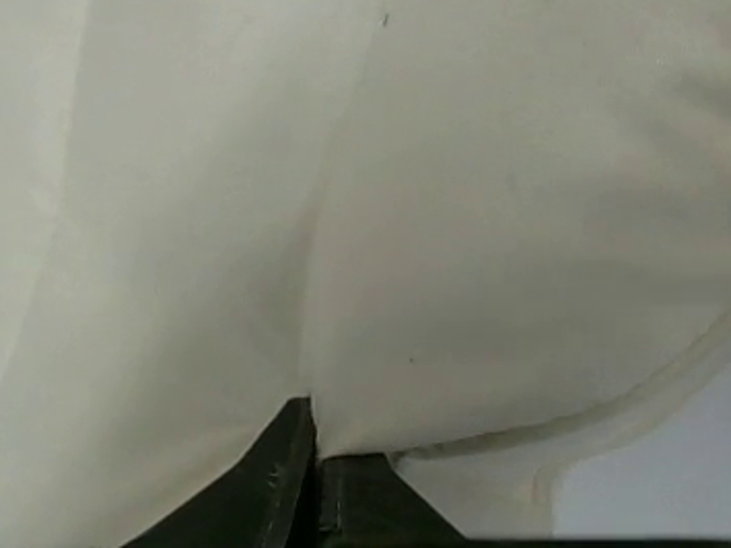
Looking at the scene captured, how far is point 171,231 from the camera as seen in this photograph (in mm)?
206

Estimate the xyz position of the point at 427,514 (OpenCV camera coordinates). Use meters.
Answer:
(0.007, 0.027, 0.090)

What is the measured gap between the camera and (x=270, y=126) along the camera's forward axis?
19.6cm

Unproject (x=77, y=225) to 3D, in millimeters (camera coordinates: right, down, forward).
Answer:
(-79, -13, 222)

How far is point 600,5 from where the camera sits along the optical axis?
17.1cm

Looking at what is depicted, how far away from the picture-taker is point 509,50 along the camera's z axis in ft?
0.577

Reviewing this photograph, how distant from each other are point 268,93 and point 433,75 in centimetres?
4.0

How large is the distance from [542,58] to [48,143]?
0.444 ft

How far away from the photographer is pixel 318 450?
11.6 cm

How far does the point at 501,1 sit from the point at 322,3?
1.61 inches

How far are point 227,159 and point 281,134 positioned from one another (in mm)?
15

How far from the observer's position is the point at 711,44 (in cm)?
16.7

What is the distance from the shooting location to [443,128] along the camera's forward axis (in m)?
0.180

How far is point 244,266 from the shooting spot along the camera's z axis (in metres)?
0.198

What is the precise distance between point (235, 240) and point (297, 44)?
1.91 inches

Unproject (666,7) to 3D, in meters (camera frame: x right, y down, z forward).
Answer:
(0.061, -0.054, 0.167)

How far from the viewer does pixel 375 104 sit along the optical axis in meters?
0.188
